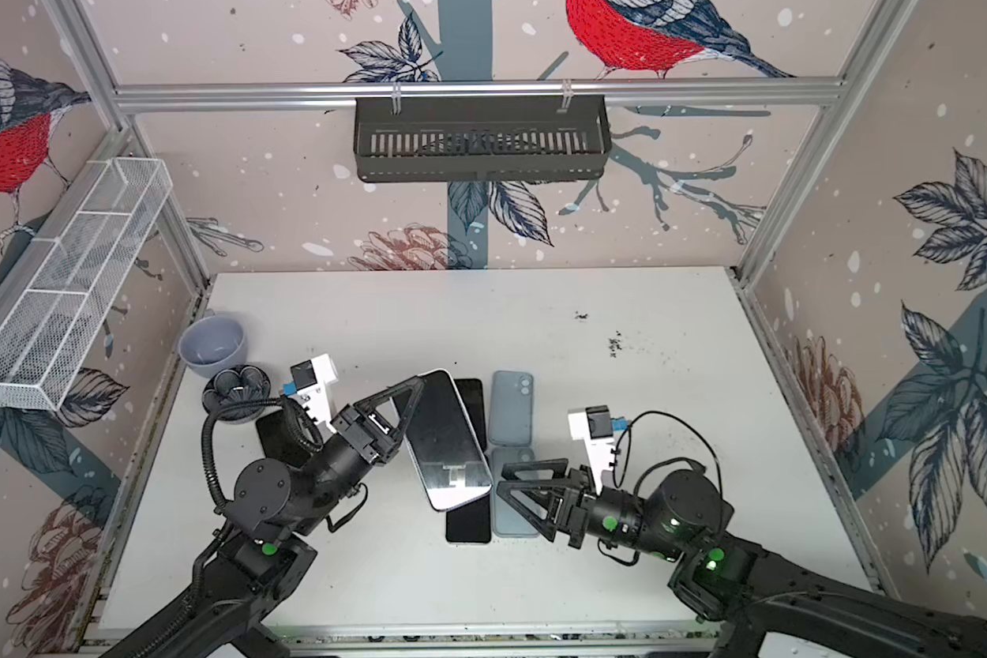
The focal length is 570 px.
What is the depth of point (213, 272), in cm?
127.8
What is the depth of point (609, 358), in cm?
111.1
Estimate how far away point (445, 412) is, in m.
0.648
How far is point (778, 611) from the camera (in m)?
0.542
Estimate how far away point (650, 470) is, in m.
0.610
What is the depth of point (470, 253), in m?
1.260
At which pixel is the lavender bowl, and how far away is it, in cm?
(209, 344), 108.3 cm
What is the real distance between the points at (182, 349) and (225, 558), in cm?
56.2
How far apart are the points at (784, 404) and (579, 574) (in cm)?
51.6
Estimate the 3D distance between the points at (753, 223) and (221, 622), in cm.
119.1
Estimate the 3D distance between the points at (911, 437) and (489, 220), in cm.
78.6
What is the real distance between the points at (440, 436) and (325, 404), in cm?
13.2
